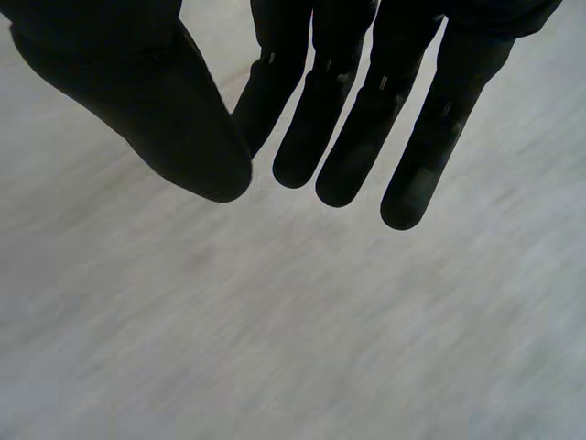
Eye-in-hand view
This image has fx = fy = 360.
Estimate how far from the lens point (350, 297) is. Reply in plain English. Answer: Point (350, 297) is at a depth of 548 mm.
Estimate how far from the lens point (235, 342) is. Reply in plain English. Answer: Point (235, 342) is at a depth of 502 mm.
Estimate how far from the lens point (57, 332) is. Reply in plain English. Answer: Point (57, 332) is at a depth of 477 mm.
Estimate how far from the lens point (147, 378) is. Reply in plain English. Answer: Point (147, 378) is at a depth of 473 mm.
Estimate how far from the lens point (420, 411) is. Reply in plain English. Answer: Point (420, 411) is at a depth of 523 mm.
Estimate how far from the lens point (542, 240) is. Reply in plain English. Answer: Point (542, 240) is at a depth of 630 mm.
